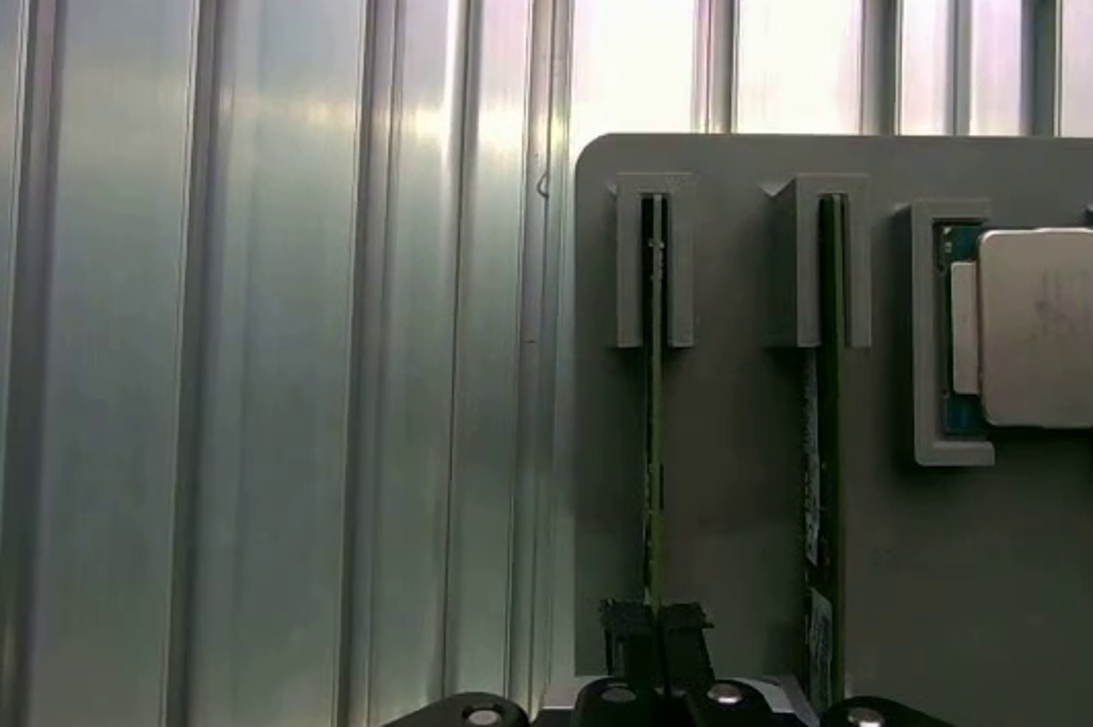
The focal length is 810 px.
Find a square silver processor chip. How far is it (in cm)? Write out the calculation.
Pixel: (1067, 329)
Edge pixels: (1063, 228), (1068, 427)
Size in pixels = sqrt((1068 - 1063)^2 + (427 - 228)^2) = 199 px
Real size: about 4.3 cm
Distance from the camera = focal length * real size / size in pixels = 810 * 4.3 / 199 = 17.5 cm
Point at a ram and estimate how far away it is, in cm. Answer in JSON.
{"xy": [652, 417], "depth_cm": 16.7}
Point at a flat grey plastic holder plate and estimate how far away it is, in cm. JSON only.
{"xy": [742, 504], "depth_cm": 18.2}
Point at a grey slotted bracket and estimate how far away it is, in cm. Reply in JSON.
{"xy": [652, 265], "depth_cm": 16.6}
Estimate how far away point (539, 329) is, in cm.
19.1
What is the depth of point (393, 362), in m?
0.190
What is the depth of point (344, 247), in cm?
19.0
